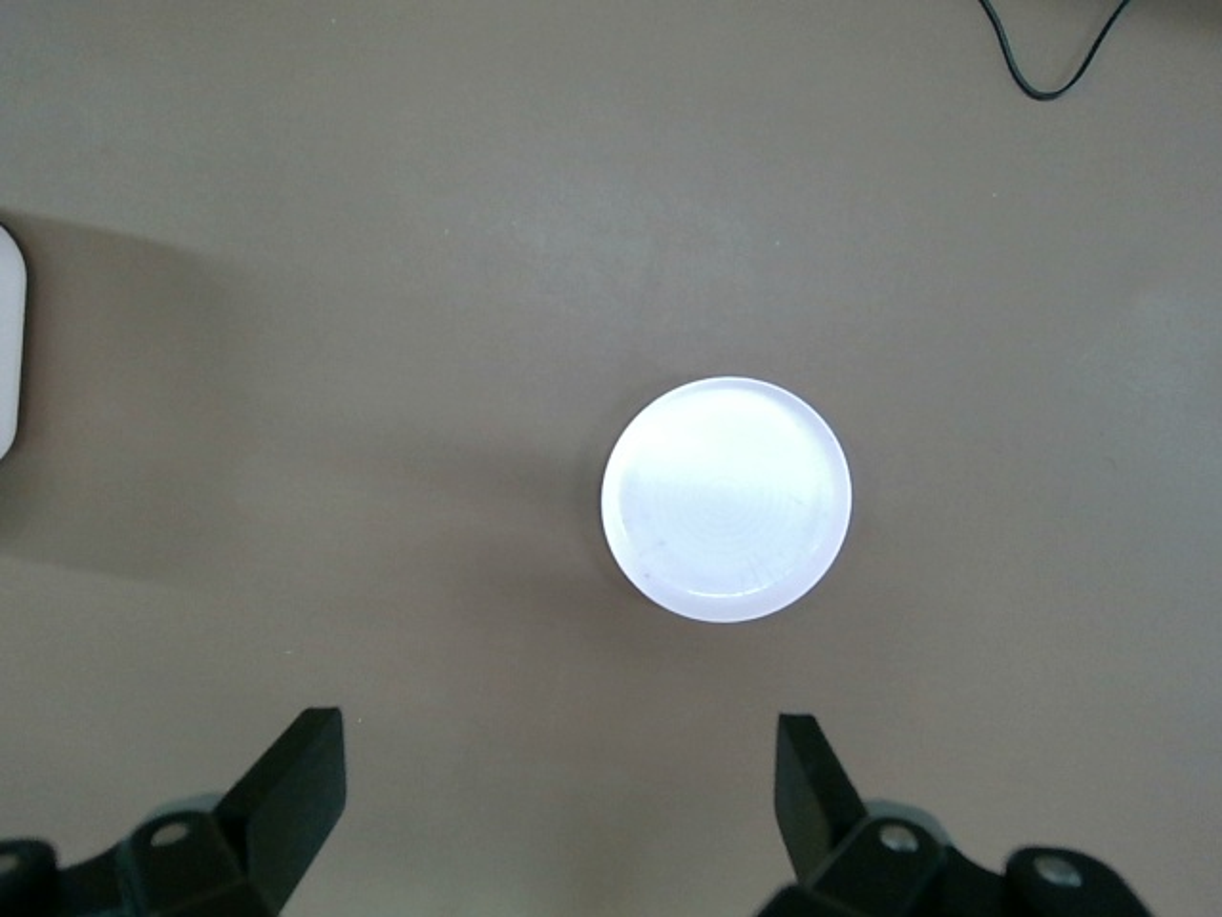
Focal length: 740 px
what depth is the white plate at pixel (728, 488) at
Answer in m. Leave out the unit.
0.556
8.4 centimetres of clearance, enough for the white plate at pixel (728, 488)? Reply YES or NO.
NO
